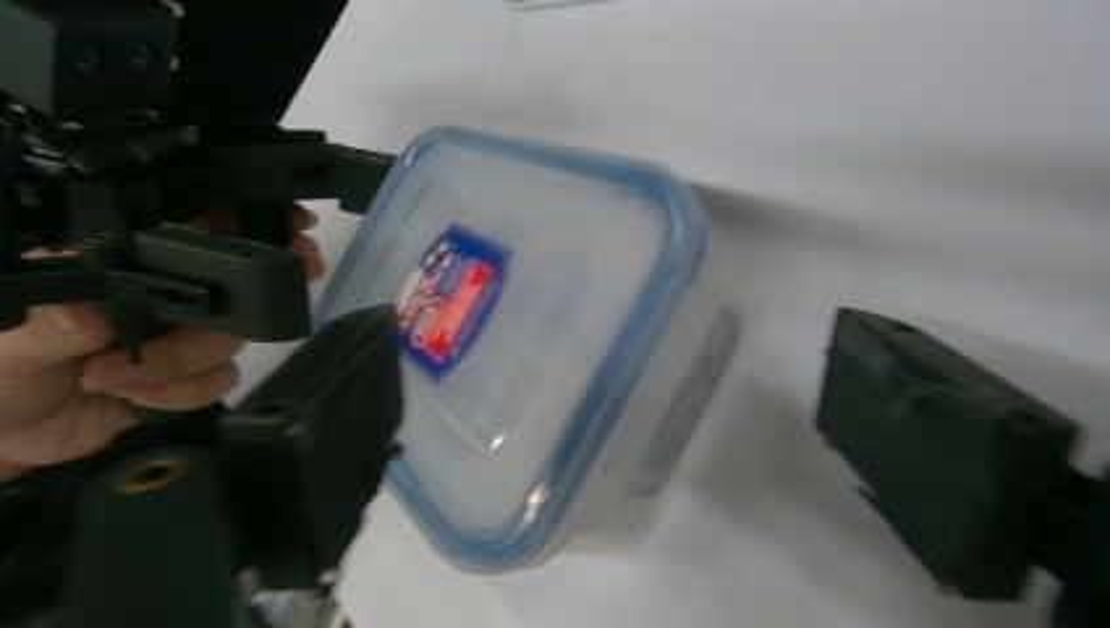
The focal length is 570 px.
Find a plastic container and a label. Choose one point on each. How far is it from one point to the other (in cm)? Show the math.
Plastic container: at (530, 244), depth ≈ 13.2 cm
Label: at (451, 291), depth ≈ 14.3 cm
Difference across the image ≈ 2.3 cm
Depth difference = 14.3 - 13.2 = 1.1 cm
Straight-line distance = sqrt(difference across the image^2 + depth difference^2) = sqrt(2.3^2 + 1.1^2) = 2.5 cm
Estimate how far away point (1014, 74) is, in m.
0.13
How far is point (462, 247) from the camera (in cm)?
14.8
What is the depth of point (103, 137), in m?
0.18
